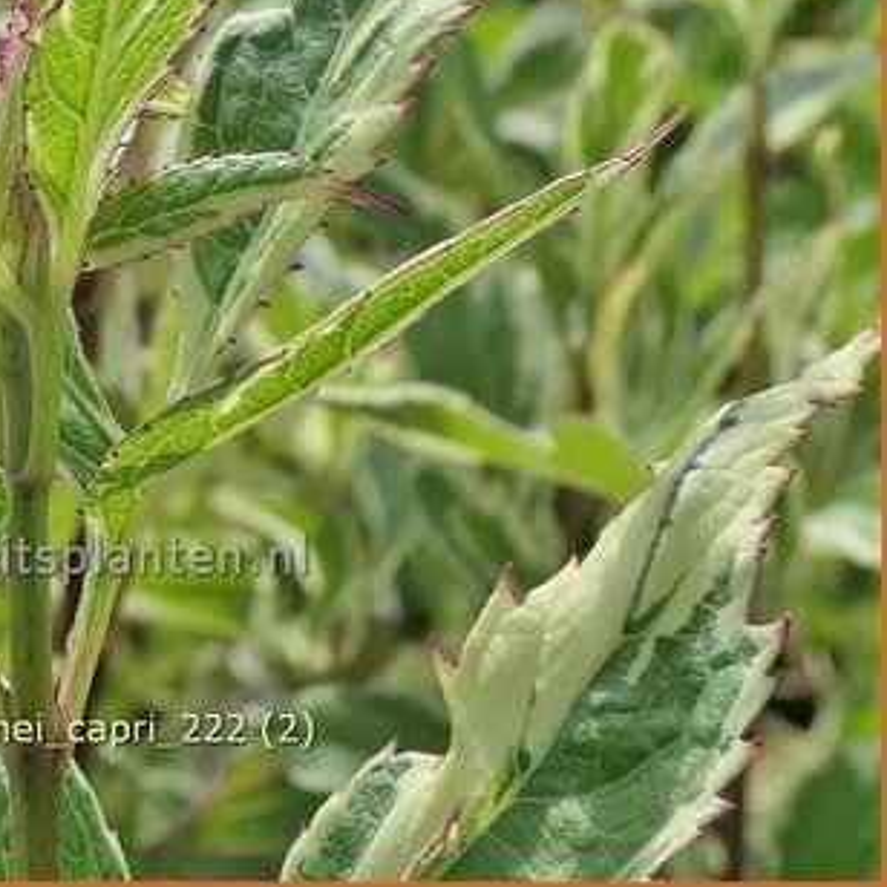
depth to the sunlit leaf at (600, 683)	11.4 in.
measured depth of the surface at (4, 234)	11.0 in.
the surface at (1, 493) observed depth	11.2 in.
